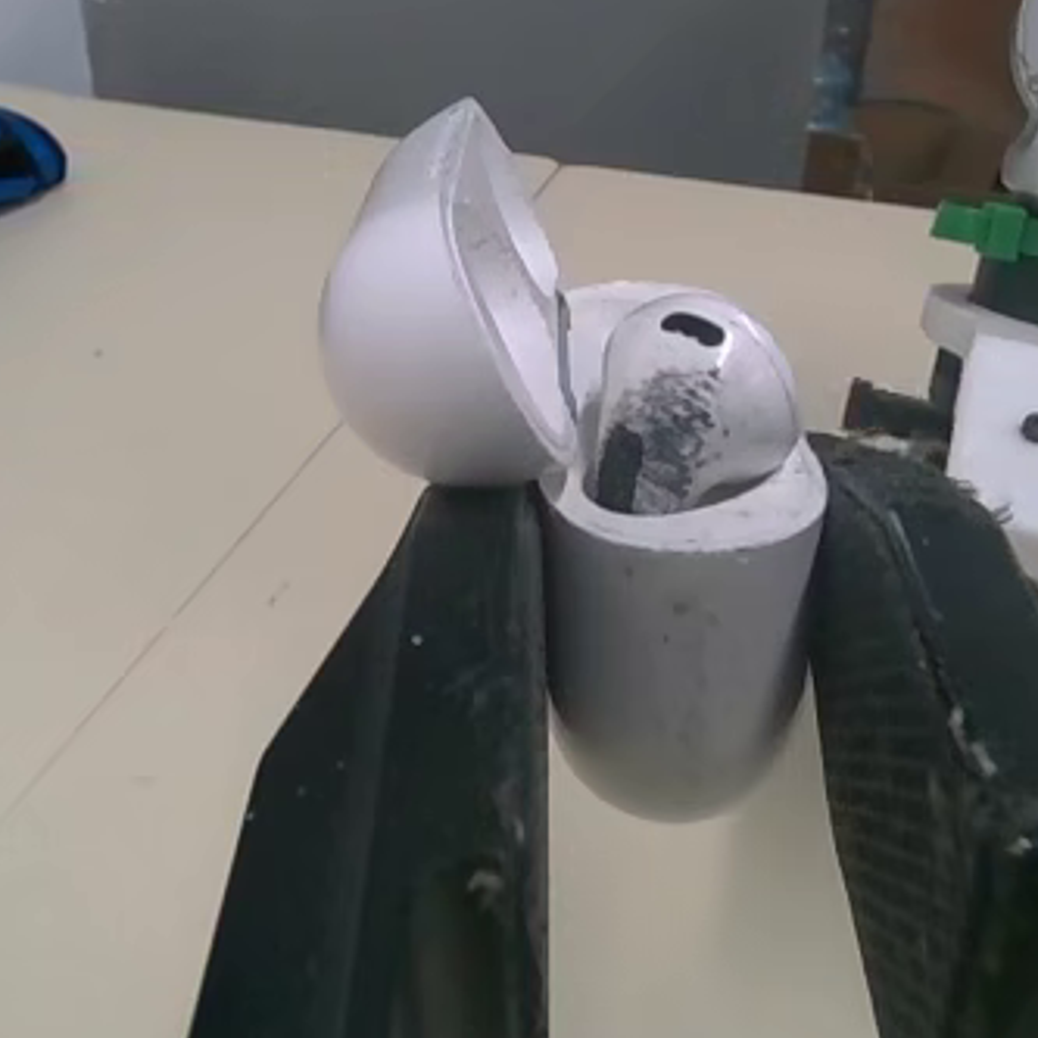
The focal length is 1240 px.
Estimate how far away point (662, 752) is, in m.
0.084
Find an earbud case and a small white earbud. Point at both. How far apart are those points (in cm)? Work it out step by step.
Earbud case: at (459, 353), depth ≈ 7.5 cm
Small white earbud: at (693, 406), depth ≈ 8.4 cm
Difference in the image plane ≈ 1.5 cm
Depth difference = 8.4 - 7.5 = 0.9 cm
Total distance = √(difference in the image plane² + depth difference²) = √(1.5² + 0.9²) = 1.7 cm
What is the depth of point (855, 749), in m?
0.074
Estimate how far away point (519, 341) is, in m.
0.080
